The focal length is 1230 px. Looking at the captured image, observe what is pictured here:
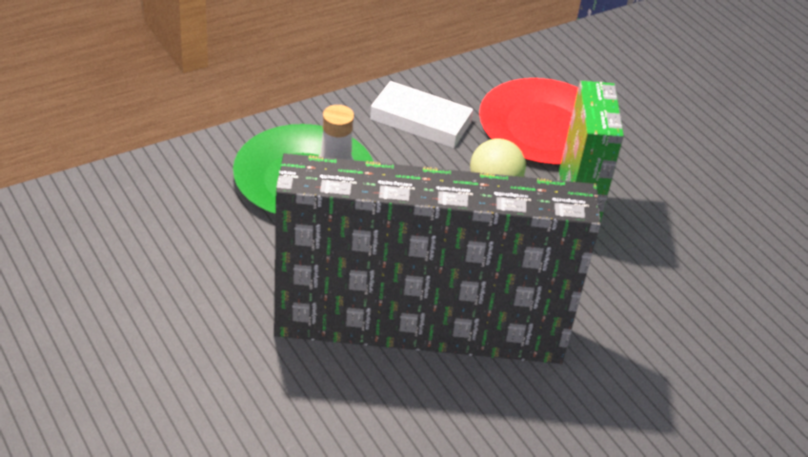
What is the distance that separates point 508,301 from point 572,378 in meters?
0.12

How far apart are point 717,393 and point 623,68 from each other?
570mm

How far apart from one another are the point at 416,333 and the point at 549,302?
14.5 centimetres

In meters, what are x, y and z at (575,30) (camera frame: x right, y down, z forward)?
(0.245, -0.283, 1.756)

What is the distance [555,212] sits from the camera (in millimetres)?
1165

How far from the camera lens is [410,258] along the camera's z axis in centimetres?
120.5

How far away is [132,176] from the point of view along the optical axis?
145.8 centimetres

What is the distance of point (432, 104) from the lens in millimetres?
1569

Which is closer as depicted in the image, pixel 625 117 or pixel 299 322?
pixel 299 322

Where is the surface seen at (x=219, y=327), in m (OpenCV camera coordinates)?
(-0.196, 0.105, 1.301)

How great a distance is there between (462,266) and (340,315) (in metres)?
0.15

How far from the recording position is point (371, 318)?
1.27m

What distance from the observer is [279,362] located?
50.12 inches

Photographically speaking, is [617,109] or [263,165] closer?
[617,109]

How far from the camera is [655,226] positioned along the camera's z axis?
1.47m

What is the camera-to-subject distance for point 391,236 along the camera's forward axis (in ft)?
3.89

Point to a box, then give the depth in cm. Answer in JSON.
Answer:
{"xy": [421, 114], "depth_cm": 155.2}

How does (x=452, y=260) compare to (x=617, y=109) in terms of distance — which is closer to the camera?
(x=452, y=260)
